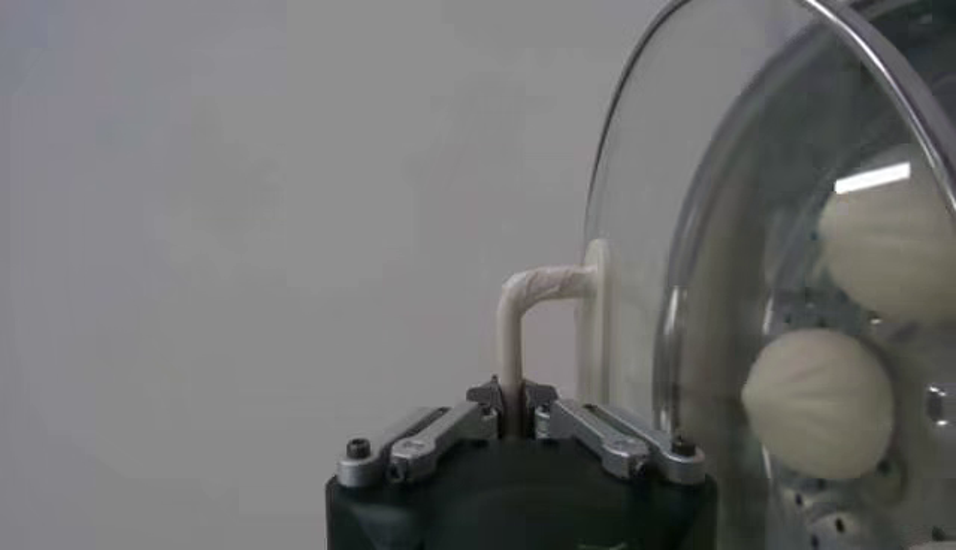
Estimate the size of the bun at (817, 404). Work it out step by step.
True size ≈ 7.6 cm
Opposite edges: (817, 329), (817, 477)
Apparent size = 477 - 329 = 148 px
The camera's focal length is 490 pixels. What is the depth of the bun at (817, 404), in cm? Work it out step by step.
Distance from the camera = focal length * true size / apparent size = 490 * 7.6 / 148 = 25.2 cm
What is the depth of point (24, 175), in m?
0.564
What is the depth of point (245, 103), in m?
0.571
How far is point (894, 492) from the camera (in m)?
0.232
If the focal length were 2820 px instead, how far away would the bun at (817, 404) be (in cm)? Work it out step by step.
Distance from the camera = focal length * true size / apparent size = 2820 * 7.6 / 148 = 144.8 cm
